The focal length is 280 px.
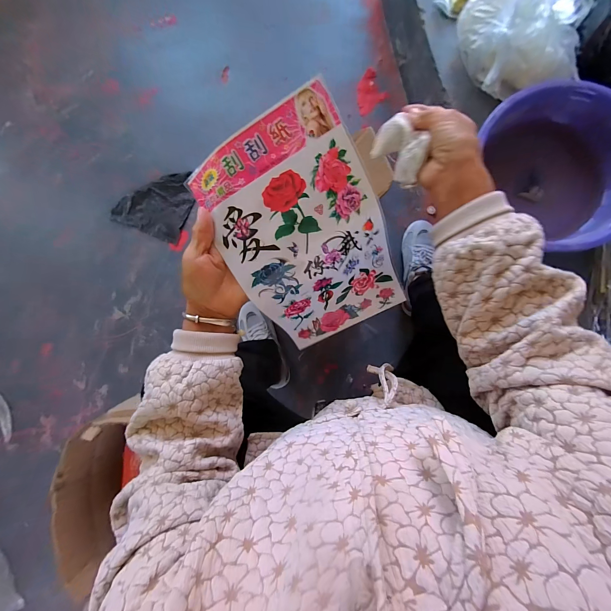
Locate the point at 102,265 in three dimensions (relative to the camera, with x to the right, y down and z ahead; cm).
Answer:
(-61.8, -12.0, 85.4)

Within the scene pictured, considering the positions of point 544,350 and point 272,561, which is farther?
point 544,350

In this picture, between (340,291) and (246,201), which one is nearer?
(246,201)

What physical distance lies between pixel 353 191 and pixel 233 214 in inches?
4.83

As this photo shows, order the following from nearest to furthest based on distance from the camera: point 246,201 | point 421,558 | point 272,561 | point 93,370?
point 421,558
point 272,561
point 246,201
point 93,370

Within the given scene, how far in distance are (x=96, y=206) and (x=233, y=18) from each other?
75.5 centimetres

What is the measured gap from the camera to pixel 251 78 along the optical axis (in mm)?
943

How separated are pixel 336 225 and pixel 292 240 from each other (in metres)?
0.05

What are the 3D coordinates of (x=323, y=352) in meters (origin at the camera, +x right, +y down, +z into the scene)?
(0.049, 0.130, 0.774)

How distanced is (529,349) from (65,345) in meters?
1.13

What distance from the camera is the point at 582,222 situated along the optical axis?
20.73 inches

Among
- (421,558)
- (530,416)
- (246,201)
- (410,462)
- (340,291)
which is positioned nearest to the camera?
(421,558)

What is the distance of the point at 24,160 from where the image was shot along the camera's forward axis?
94.2 centimetres

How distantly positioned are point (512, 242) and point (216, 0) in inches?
48.57

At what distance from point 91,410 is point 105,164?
766 millimetres

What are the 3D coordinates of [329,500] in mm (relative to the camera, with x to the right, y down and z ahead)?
(16, 125, 181)

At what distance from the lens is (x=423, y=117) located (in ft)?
1.03

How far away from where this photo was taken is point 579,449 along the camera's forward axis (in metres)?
0.19

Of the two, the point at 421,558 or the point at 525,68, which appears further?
the point at 525,68

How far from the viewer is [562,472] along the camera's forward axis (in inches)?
6.75

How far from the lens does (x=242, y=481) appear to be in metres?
0.23

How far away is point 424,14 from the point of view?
0.62 metres

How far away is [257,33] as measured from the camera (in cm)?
91.7
